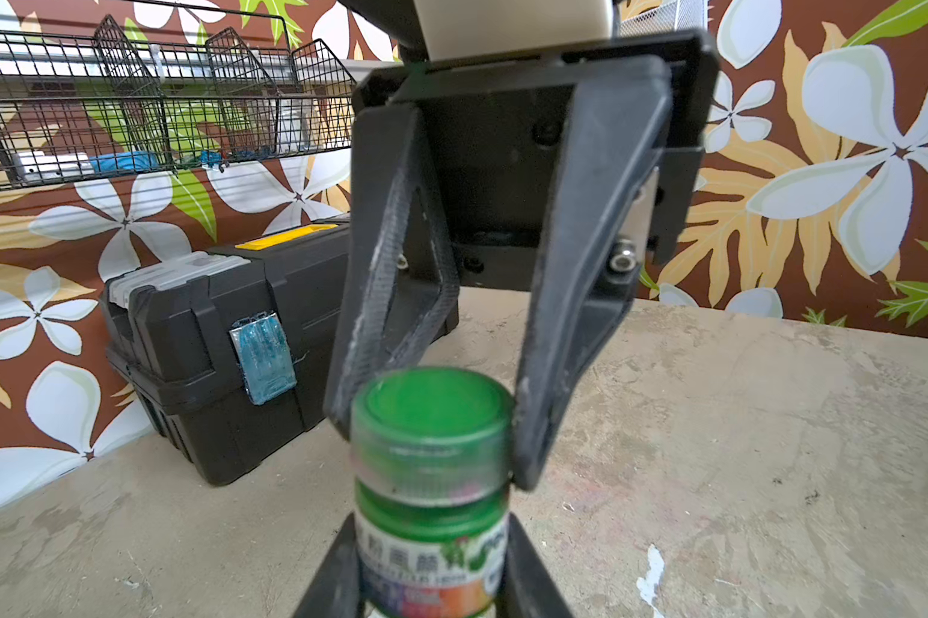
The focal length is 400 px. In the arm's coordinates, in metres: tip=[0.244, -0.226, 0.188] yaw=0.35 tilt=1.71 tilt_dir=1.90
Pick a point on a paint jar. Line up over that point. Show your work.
Paint jar: at (427, 570)
Going straight down, the gripper lands at: (435, 536)
Error right in the image ~ 0.001 m
Error up in the image ~ -0.023 m
Image right, in the arm's axes = (cos(yaw), sin(yaw)) = (cos(0.35), sin(0.35)) = (0.939, 0.343)
Image up, in the arm's axes = (-sin(yaw), cos(yaw)) = (-0.343, 0.939)
Move = error right * image right + error up * image up = 0.001 * (0.939, 0.343) + (-0.023) * (-0.343, 0.939) = (0.009, -0.021) m
Goal = tip + move = (0.244, -0.226) + (0.009, -0.021) = (0.253, -0.247) m
Length of the move = sqrt(0.009**2 + (-0.021)**2) = 0.023 m
Lined up to begin with (within 0.02 m)? 0.023 >= 0.02, so no
